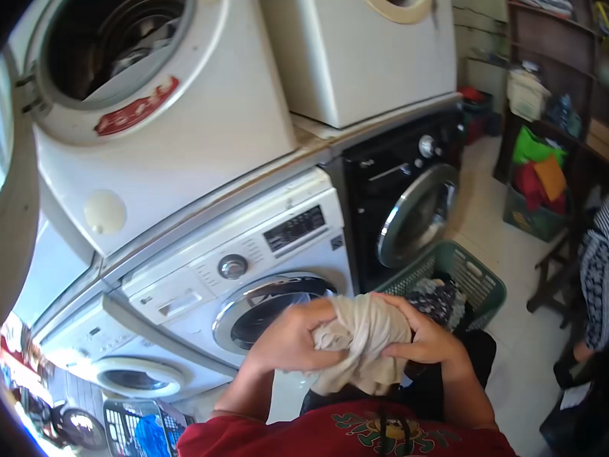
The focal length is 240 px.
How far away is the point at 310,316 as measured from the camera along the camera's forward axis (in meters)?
0.25

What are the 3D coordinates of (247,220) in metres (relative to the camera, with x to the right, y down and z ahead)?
(-0.126, -0.017, 0.510)

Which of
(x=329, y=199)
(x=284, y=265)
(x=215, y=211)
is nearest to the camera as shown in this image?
(x=215, y=211)

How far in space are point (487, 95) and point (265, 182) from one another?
2.63 m

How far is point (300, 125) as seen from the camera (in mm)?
640

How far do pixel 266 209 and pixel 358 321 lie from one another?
33.9 centimetres

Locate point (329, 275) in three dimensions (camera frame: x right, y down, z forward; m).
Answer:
(0.076, 0.146, 0.717)

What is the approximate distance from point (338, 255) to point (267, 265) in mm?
227

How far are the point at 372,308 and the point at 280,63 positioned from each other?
20.92 inches

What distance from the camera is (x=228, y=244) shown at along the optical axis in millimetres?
498

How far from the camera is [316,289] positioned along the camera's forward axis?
81.9 centimetres

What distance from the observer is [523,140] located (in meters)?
1.04

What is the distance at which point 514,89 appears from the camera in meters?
0.87

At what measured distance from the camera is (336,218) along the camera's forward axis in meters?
0.58

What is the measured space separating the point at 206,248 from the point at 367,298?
14.33 inches

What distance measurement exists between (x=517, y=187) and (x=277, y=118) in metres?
1.45

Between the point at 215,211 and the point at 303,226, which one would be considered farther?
the point at 303,226

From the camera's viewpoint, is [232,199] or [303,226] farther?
[303,226]

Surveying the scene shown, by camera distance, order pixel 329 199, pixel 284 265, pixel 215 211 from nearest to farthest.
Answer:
1. pixel 215 211
2. pixel 329 199
3. pixel 284 265

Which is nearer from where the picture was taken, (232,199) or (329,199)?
(232,199)

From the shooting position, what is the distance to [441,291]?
93.9cm

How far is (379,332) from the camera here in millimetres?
246

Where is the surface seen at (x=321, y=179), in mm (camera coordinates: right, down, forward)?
(40, -113, 532)
